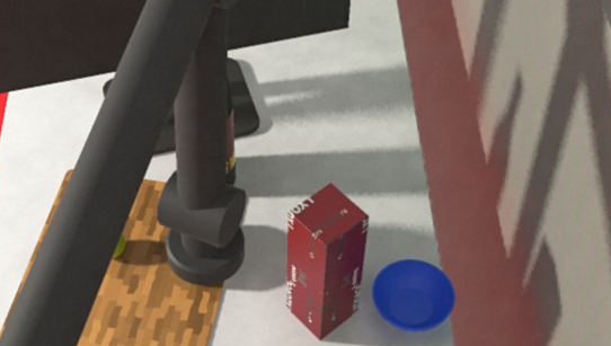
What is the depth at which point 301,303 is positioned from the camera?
1.288 metres

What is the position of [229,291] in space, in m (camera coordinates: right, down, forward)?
(-0.102, 0.159, 1.352)

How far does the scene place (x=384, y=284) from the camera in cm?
134.5

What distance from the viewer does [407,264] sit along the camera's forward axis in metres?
1.351

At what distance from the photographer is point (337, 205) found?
1181mm

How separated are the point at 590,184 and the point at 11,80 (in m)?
0.805

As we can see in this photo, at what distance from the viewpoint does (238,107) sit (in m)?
1.553

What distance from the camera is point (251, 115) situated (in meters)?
1.543

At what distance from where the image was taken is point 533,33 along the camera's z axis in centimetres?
128.8

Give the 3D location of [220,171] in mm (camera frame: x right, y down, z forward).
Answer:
(-104, -1, 1230)

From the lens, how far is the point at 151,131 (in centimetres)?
93.2

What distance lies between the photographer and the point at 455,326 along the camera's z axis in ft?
6.035

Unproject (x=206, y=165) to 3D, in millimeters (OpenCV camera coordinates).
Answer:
(-118, -9, 1207)
